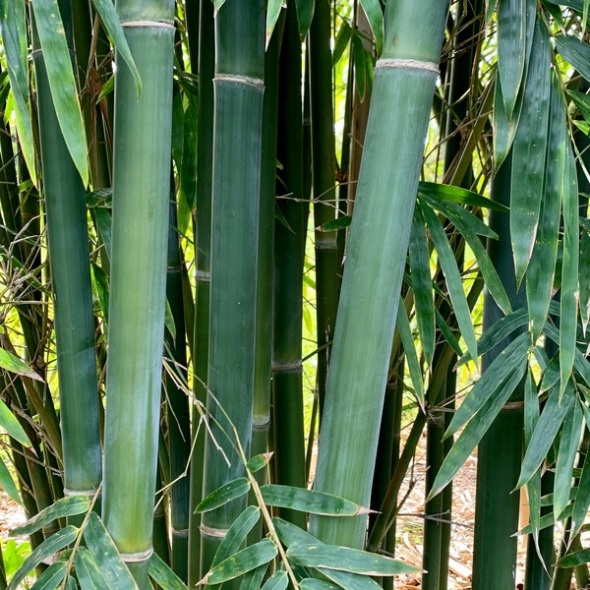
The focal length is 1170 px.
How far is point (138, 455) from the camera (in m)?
0.95
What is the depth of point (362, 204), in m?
0.94
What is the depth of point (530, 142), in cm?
99.8
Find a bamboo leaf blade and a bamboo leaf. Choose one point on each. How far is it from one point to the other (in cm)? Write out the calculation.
Bamboo leaf blade: at (530, 154), depth ≈ 99.7 cm
Bamboo leaf: at (569, 268), depth ≈ 101.0 cm
Difference in the image plane ≈ 10.3 cm
Depth difference = 101.0 − 99.7 = 1.3 cm
Distance = √(difference in the image plane² + depth difference²) = √(10.3² + 1.3²) = 10.4 cm
